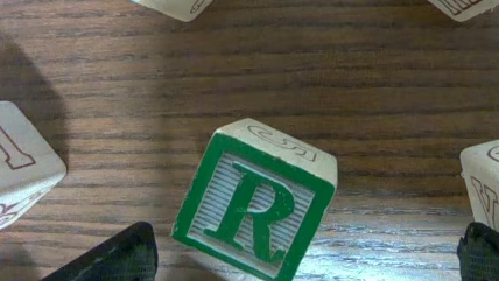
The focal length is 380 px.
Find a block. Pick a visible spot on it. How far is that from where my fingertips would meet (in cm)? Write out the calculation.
Where the fingertips would meet: pixel (300, 245), depth: about 9.5 cm
Block: pixel (259, 197), depth: about 8.3 cm
Ahead = object depth - fingertip depth = 8.3 - 9.5 = -1.2 cm
Right of the fingertips: about -0.9 cm
Down from the fingertips: about -1.5 cm
Total distance = sqrt(ahead^2 + right^2 + down^2) = sqrt((-1.2)^2 + (-0.9)^2 + (-1.5)^2) = 2.1 cm
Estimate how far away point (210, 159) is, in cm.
8.4
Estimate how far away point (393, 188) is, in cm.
11.2
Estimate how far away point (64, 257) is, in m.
0.122
